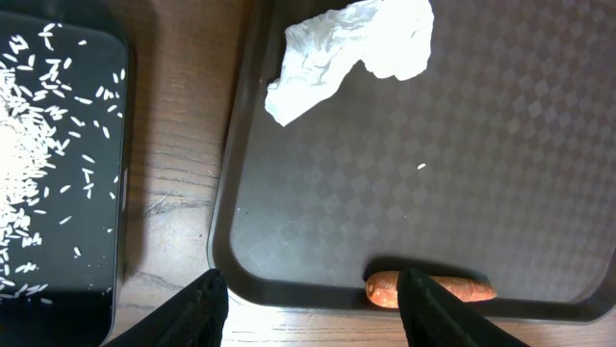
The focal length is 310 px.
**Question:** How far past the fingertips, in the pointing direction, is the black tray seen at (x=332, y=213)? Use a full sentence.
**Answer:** The along-axis distance from the fingertips to the black tray seen at (x=332, y=213) works out to 124 millimetres.

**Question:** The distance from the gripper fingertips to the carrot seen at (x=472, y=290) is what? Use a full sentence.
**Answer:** The distance separating the carrot seen at (x=472, y=290) from the fingertips is 222 millimetres.

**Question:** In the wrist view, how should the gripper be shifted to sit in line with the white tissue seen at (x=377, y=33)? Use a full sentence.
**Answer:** Lining the jaws up with the white tissue seen at (x=377, y=33) requires a translation of 39 millimetres to the right and 66 millimetres up.

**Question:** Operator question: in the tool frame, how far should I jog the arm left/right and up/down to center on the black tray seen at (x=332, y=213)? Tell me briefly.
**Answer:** Go 17 millimetres to the right and 55 millimetres down.

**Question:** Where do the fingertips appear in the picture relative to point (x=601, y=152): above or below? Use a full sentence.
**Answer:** The fingertips appear below point (x=601, y=152) in the picture.

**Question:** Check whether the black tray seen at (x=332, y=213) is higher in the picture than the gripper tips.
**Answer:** Yes.

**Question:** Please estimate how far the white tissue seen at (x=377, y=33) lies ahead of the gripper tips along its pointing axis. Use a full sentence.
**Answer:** Ignoring sideways offset, the white tissue seen at (x=377, y=33) is ahead of the fingertips along the approach axis by 124 millimetres.

